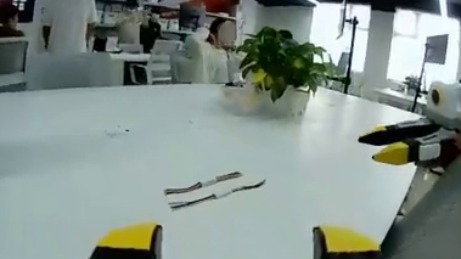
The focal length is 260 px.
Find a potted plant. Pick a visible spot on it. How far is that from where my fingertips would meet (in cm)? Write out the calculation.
Where the fingertips would meet: pixel (235, 208), depth ≈ 12.4 cm
Potted plant: pixel (281, 68), depth ≈ 90.0 cm
Forward = object depth - fingertip depth = 90.0 - 12.4 = 77.6 cm
Right of the fingertips ≈ 14.9 cm
Down from the fingertips ≈ -19.6 cm
Total distance = √(forward² + right² + down²) = √(77.6² + 14.9² + (-19.6)²) = 81.4 cm
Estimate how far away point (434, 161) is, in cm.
28.8
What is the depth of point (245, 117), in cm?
90.1
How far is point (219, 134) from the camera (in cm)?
70.2
